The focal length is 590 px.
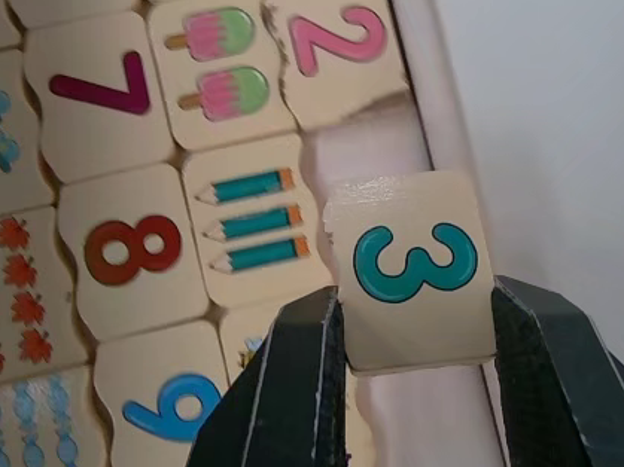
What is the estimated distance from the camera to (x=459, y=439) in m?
0.126

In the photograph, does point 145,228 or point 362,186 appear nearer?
point 362,186

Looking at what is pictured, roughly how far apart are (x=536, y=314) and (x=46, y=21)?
12.2 cm

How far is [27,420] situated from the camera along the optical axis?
0.420 feet

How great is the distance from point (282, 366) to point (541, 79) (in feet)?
0.331

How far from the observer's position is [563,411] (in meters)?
0.063

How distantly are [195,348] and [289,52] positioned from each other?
6.9cm

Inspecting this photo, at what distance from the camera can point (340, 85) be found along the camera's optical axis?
5.24 inches

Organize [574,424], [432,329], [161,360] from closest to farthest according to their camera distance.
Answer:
[574,424], [432,329], [161,360]

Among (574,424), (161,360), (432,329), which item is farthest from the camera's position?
(161,360)

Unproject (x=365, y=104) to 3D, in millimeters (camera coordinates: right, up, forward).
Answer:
(12, 29, 132)

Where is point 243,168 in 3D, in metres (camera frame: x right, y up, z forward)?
(-0.015, 0.014, 0.132)

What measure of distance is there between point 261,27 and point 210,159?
32 millimetres

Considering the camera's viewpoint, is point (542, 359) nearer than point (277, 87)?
Yes

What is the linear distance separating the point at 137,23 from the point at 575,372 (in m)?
0.118

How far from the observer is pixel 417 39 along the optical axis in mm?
135

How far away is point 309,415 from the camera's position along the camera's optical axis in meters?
0.066

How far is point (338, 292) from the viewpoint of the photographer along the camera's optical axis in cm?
9.7

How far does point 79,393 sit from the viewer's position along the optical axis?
128 mm

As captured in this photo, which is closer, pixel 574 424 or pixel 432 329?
pixel 574 424

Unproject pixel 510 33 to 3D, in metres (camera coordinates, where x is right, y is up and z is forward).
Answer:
(0.047, 0.048, 0.137)

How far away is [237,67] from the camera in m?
0.134

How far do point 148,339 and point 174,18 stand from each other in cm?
7.2
